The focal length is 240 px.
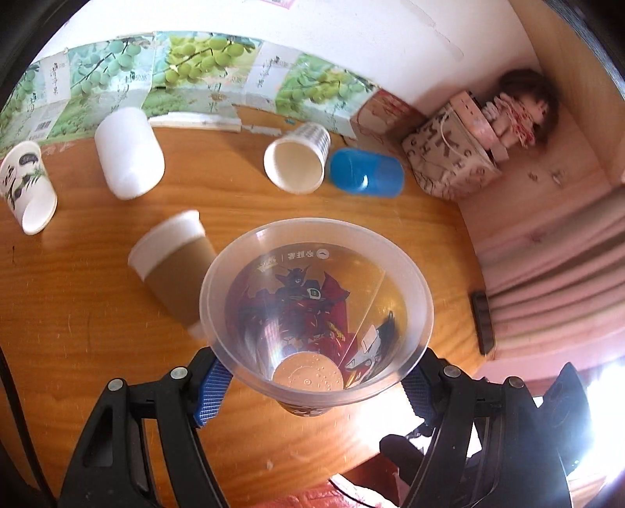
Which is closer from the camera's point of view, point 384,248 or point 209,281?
point 209,281

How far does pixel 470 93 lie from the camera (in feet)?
1.043

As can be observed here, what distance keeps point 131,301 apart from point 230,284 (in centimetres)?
15.0

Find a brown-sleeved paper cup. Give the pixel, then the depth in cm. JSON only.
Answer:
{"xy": [172, 266], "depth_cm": 14.5}

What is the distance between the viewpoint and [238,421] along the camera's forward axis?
7.10 inches

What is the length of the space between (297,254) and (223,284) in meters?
0.038

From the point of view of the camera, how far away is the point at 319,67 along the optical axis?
0.286m

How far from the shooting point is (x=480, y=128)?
0.319m

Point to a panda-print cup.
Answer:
(27, 184)

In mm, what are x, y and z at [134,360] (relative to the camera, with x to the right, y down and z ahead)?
(-157, 87, 154)

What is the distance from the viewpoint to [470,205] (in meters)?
0.529

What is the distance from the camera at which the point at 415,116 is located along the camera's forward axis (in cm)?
41.9

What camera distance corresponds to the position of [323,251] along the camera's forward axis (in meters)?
0.114

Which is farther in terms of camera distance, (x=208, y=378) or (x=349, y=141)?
(x=349, y=141)

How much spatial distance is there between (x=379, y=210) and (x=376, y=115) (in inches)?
8.75

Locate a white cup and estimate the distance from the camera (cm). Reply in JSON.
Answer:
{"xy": [129, 152], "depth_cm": 15.6}

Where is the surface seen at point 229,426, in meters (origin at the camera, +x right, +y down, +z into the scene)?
(-0.077, 0.153, 0.175)

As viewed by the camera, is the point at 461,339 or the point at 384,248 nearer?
the point at 384,248

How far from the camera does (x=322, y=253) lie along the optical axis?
0.115 metres

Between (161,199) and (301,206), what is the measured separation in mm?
167
